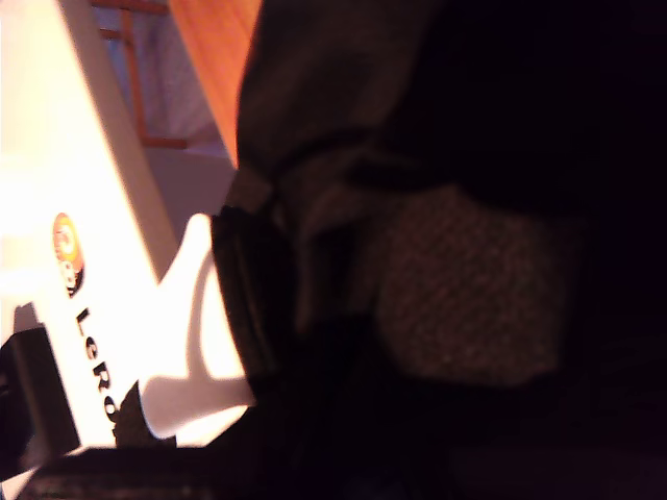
Q: Find the distance between the point at x=138, y=325 and the camera.
A: 245 mm
Q: Which lies at the greater depth: the point at x=214, y=34 or the white lettered box located at x=63, y=261?
A: The white lettered box located at x=63, y=261
Q: Order the point at x=97, y=398 and the point at x=224, y=54 by distance to the camera: which is closest?
A: The point at x=224, y=54
